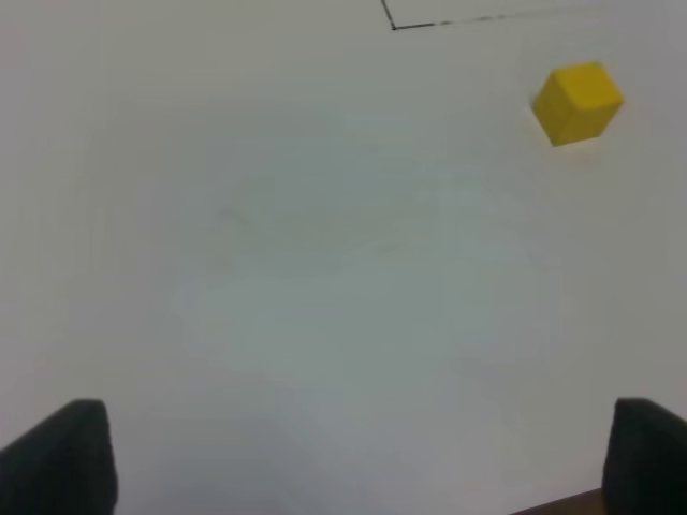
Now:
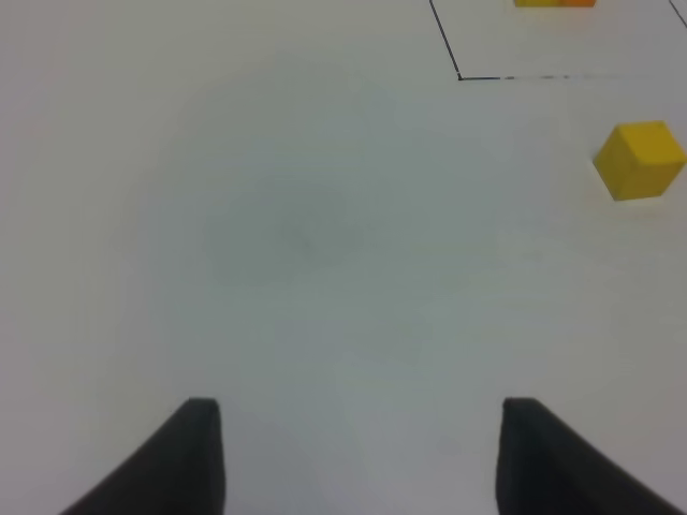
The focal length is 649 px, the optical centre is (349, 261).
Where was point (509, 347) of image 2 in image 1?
[459, 308]
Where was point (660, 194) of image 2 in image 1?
[598, 135]
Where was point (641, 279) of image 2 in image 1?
[583, 226]
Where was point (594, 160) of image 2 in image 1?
[531, 105]
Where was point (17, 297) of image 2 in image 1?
out of view
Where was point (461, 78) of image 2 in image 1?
[394, 28]
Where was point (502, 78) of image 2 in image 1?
[438, 24]
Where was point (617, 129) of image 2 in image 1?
[554, 75]
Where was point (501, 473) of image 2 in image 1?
on the gripper
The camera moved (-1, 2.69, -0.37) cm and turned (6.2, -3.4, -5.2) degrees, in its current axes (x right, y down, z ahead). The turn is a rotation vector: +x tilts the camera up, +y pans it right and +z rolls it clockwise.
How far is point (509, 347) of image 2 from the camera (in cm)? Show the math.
Same point in image 1: (459, 308)
Lens distortion: small
Corrected for the turn = (459, 308) rotated by (-6.2, 3.4, 5.2) degrees = (493, 392)
Shift in y = 392 − 347 = 45 px
Pixels from centre = 392 − 261 = 131 px
Depth = (focal length × move down − pixels from centre × move ahead) / shift = (649 × 2.69 − 131 × (-0.37)) / 45 = (1745.81 − (-48.47)) / 45 = 1794.28 / 45 = 39.9 cm
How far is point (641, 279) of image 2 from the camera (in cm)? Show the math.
Same point in image 1: (583, 226)
Lens distortion: small
Corrected for the turn = (583, 226) rotated by (-6.2, 3.4, 5.2) degrees = (627, 320)
Shift in y = 320 − 279 = 41 px
Pixels from centre = 320 − 261 = 59 px
Depth = (focal length × move down − pixels from centre × move ahead) / shift = (649 × 2.69 − 59 × (-0.37)) / 41 = (1745.81 − (-21.83)) / 41 = 1767.64 / 41 = 43.1 cm
